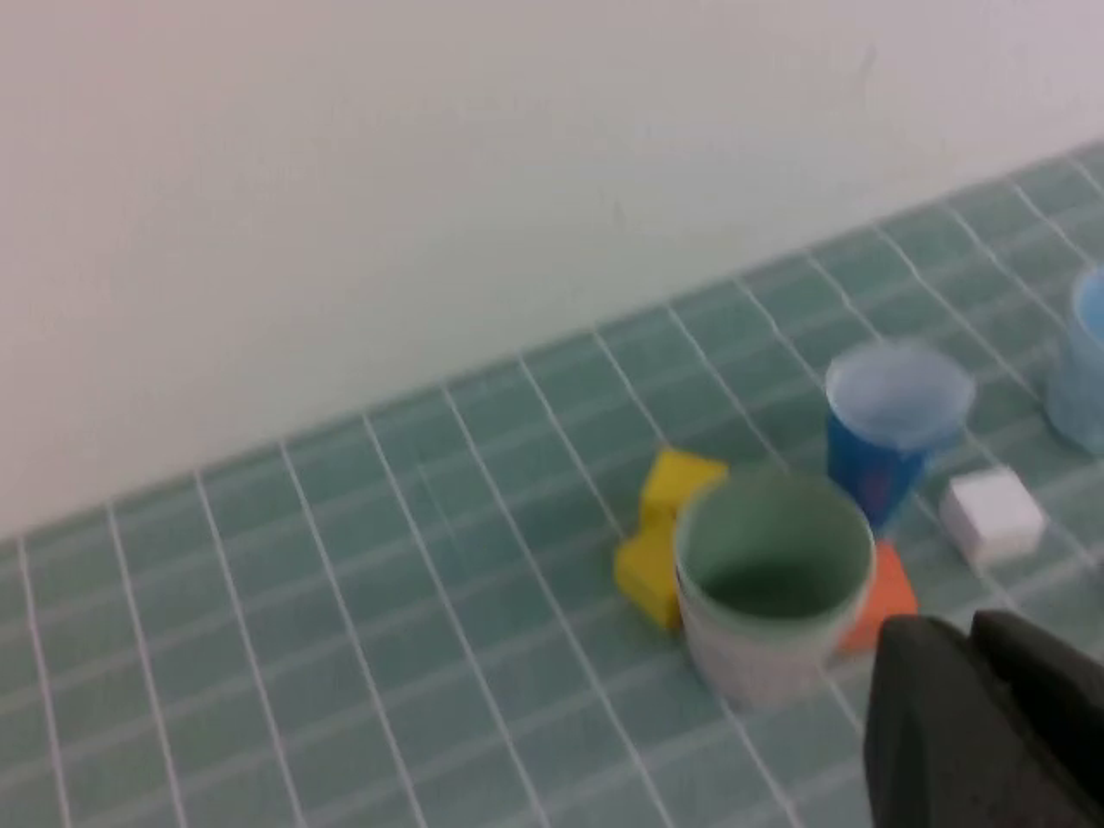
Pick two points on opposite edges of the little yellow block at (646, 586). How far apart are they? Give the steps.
Physical span ≈ 4.2 cm
Endpoints: (641, 532), (649, 617)
Span in pixels = sqrt((649 - 641)^2 + (617 - 532)^2) = 85 px
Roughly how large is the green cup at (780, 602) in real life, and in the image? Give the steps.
Physical span ≈ 10.1 cm
Endpoints: (761, 469), (794, 691)
Span in pixels = sqrt((794 - 761)^2 + (691 - 469)^2) = 224 px
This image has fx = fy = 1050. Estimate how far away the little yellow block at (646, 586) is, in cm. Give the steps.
Distance = focal length * physical span / span in pixels = 1050 * 4.2 / 85 = 51.9 cm
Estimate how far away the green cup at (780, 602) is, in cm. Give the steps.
Distance = focal length * physical span / span in pixels = 1050 * 10.1 / 224 = 47.3 cm
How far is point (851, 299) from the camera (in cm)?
66.7
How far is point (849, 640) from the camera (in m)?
0.49
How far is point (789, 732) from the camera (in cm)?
48.5
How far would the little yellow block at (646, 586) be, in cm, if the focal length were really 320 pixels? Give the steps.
Distance = focal length * physical span / span in pixels = 320 * 4.2 / 85 = 15.8 cm
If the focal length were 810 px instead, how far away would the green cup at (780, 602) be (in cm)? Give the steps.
Distance = focal length * physical span / span in pixels = 810 * 10.1 / 224 = 36.5 cm
